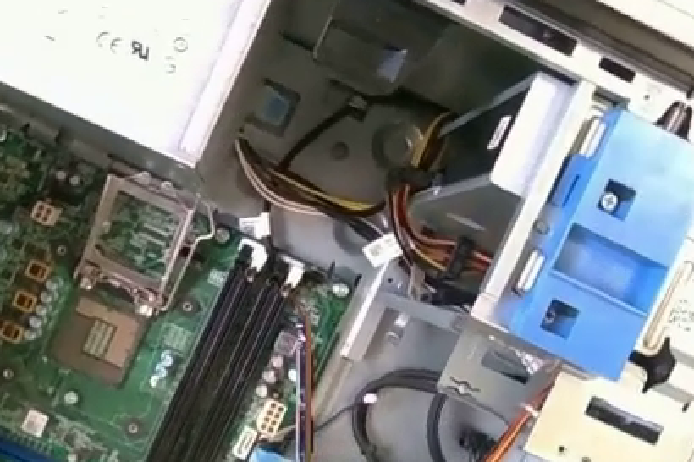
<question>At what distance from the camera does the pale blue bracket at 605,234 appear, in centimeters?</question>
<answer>21.9 cm</answer>
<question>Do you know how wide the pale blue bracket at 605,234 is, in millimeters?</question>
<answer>47 mm</answer>
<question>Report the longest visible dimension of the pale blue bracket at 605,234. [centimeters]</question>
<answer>8.1 cm</answer>
